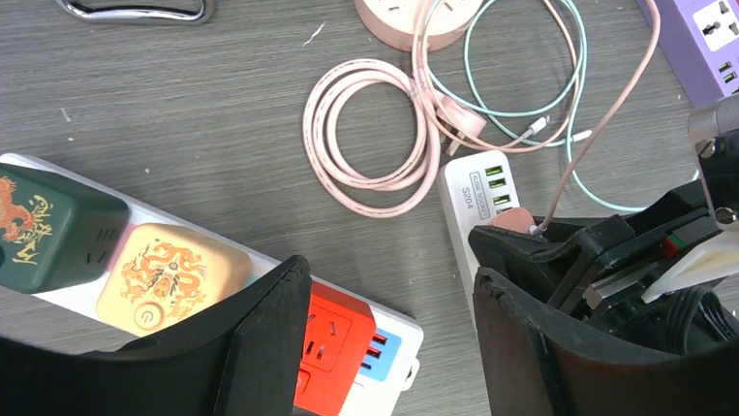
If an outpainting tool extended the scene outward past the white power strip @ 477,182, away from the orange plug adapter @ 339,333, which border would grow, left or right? right
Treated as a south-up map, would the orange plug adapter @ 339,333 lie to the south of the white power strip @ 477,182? no
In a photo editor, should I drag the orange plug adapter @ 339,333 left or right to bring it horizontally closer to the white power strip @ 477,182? right
